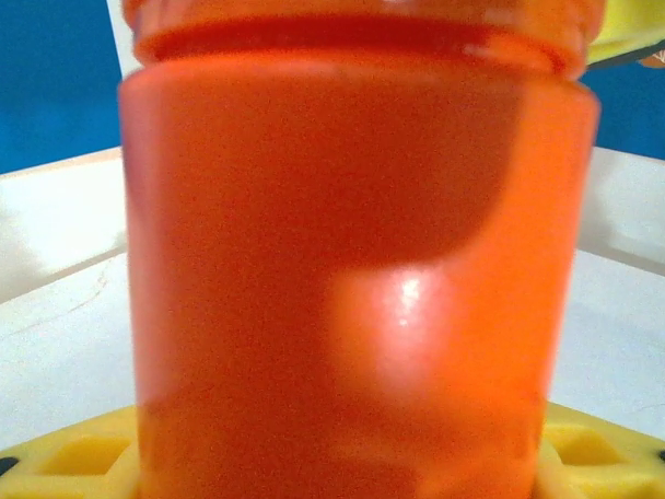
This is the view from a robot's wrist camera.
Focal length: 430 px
Relative to point 217,484, point 106,147 is further back by 45.5 cm.
Relative to point 569,385, point 85,119 is further back by 9.5 cm.
Relative to the camera, point 10,243 sits at a depth of 45.6 cm.
Point 118,7 lies at roughly 46.7 cm from the camera.
The photo places point 81,327 at a depth of 42.4 cm.
A string stretched from point 569,385 to point 10,243 would measure 57.8 cm.
